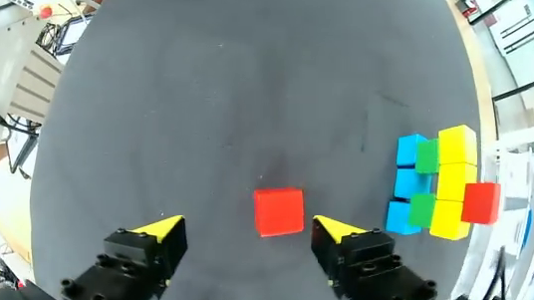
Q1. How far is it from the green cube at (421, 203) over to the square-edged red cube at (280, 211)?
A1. Around 131mm

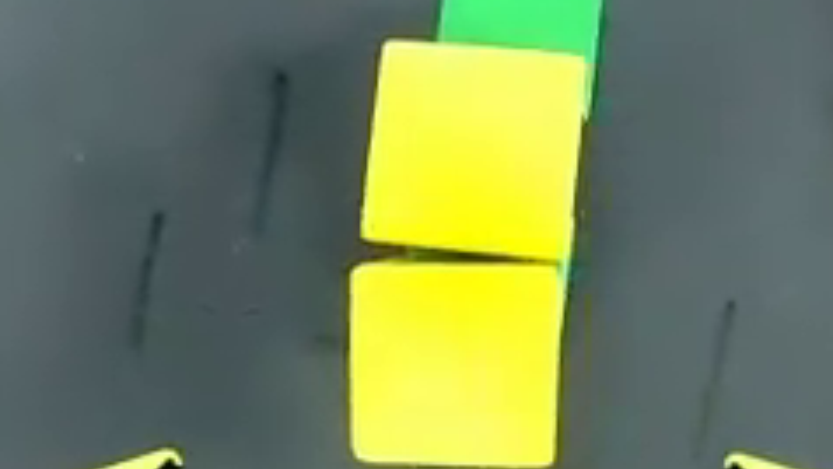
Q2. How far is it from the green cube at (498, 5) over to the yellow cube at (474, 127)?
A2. Around 41mm

